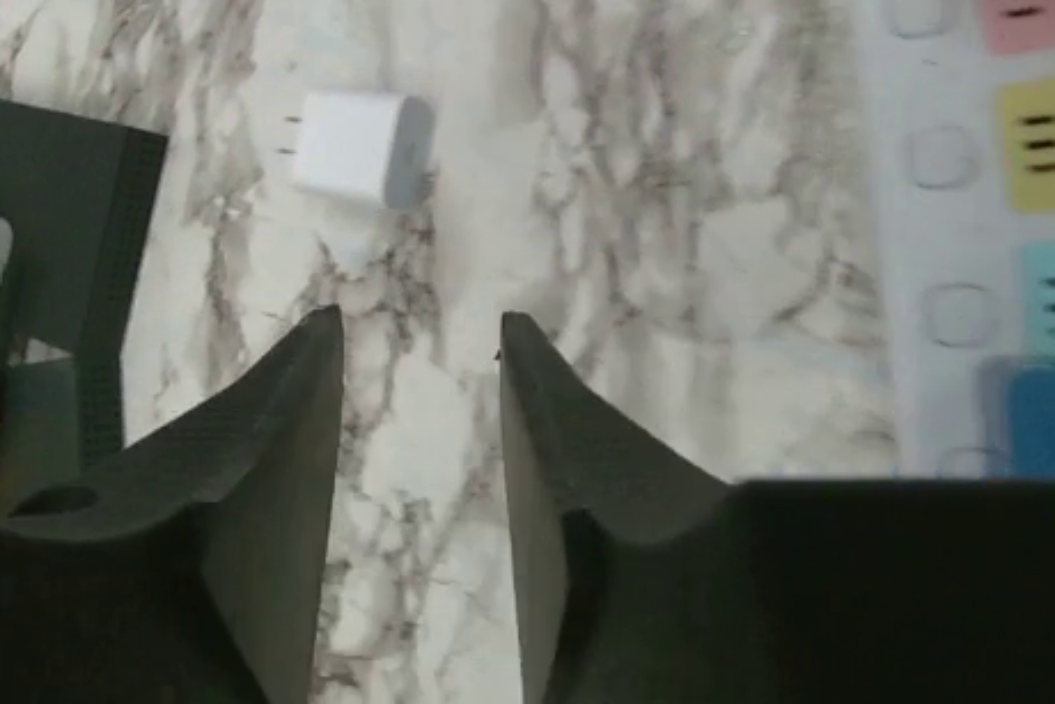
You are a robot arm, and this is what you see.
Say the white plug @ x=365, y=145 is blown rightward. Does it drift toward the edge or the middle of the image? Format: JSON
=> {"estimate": "the middle"}
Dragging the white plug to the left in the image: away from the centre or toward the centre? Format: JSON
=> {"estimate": "away from the centre"}
